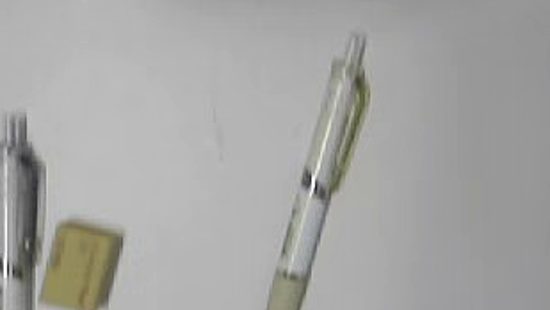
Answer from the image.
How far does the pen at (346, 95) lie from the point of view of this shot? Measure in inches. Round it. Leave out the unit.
12
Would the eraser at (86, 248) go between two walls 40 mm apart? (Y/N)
Y
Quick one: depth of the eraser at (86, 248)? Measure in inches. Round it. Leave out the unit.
13
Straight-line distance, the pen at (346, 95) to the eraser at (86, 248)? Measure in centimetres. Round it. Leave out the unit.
11
